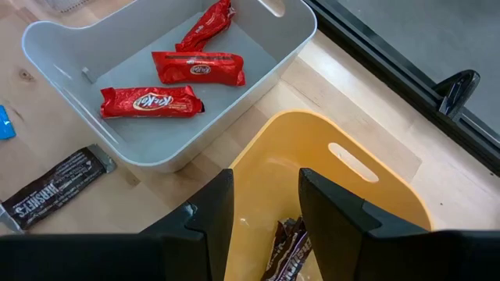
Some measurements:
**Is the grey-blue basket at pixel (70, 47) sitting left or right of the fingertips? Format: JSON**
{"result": "left"}

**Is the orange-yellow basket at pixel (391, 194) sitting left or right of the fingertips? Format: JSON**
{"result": "right"}

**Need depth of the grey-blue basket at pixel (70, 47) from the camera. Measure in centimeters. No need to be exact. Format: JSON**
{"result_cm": 20}

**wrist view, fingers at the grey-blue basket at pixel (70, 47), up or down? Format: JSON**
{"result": "up"}

